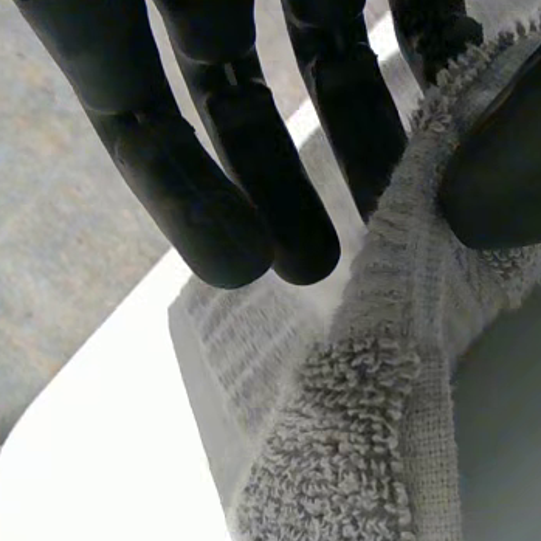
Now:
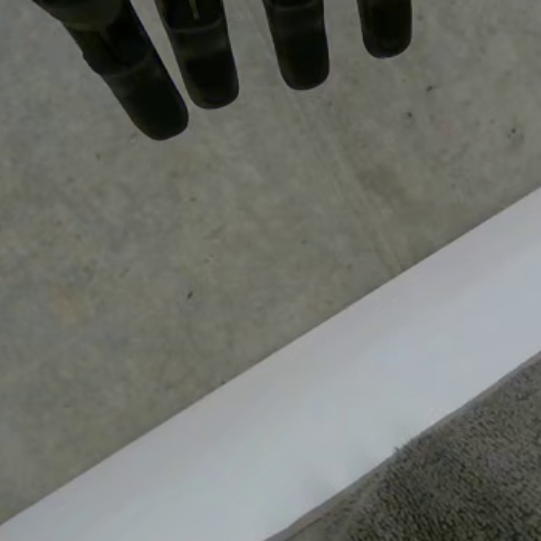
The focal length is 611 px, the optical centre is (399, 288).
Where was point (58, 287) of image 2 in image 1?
[21, 117]
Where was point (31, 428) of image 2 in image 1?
[54, 271]
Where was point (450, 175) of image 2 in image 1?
out of view
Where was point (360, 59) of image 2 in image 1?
out of view
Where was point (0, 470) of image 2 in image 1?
[40, 318]
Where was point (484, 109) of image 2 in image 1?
out of view
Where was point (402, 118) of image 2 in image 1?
out of view
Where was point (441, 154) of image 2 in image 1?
out of view
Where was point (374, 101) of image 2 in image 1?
out of view
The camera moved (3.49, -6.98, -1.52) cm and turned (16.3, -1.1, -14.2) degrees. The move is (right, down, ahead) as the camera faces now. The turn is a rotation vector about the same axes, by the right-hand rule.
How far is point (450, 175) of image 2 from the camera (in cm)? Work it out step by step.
Same point in image 1: out of view, so can't triangulate
Estimated depth ~ 71.9 cm
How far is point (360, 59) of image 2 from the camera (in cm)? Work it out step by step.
Same point in image 1: out of view, so can't triangulate
Estimated depth ~ 66.4 cm
